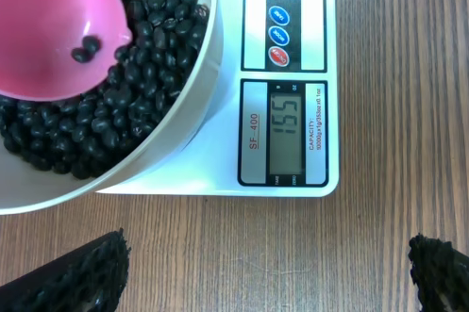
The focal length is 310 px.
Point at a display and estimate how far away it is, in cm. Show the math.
Pixel: (286, 103)
Edges: (285, 173), (287, 93)
Size in the image = √((287 - 285)² + (173 - 93)²) = 80 px
Actual size ≈ 5.1 cm
Depth = focal length × actual size / size in the image = 310 × 5.1 / 80 = 19.8 cm
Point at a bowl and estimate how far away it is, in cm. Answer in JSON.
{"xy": [15, 188], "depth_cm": 13.9}
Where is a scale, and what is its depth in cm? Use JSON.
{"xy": [260, 152], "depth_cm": 19.0}
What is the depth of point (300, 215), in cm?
20.3
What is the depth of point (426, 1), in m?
0.22
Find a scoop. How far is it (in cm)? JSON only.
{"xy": [41, 9], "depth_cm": 15.4}
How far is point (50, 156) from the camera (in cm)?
16.7
